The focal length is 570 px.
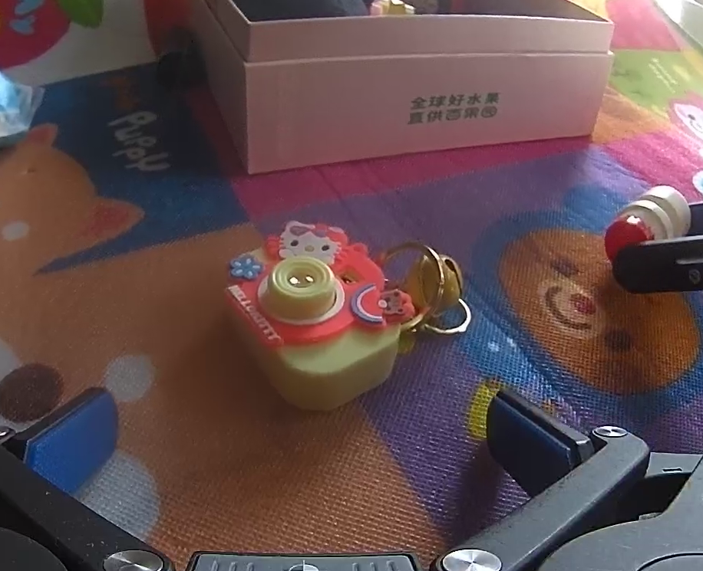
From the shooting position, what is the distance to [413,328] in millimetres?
176

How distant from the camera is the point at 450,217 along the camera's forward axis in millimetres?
230

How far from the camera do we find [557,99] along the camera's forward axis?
27.2cm

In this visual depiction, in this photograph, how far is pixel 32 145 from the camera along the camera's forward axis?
0.25 m

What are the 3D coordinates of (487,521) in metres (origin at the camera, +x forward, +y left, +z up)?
(0.133, -0.035, -0.059)

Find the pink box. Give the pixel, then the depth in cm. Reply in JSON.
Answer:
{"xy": [423, 91], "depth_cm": 24.1}

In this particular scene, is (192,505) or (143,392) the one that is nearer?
(192,505)

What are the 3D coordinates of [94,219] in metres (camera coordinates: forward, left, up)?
(0.213, 0.103, 0.026)

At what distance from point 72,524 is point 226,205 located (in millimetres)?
172

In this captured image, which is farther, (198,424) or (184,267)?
(184,267)

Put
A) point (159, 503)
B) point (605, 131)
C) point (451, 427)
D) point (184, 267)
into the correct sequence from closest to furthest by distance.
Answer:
1. point (159, 503)
2. point (451, 427)
3. point (184, 267)
4. point (605, 131)

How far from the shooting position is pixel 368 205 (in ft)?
0.76

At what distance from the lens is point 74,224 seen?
21.0cm

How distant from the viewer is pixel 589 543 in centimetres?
6.5

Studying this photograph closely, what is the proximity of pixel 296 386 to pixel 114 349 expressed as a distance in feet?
0.20

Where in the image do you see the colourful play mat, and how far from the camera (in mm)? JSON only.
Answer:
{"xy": [8, 290], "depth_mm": 179}

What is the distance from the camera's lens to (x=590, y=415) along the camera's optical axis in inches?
6.40

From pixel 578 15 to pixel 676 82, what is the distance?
33.7 cm

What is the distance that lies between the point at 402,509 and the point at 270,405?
48 mm
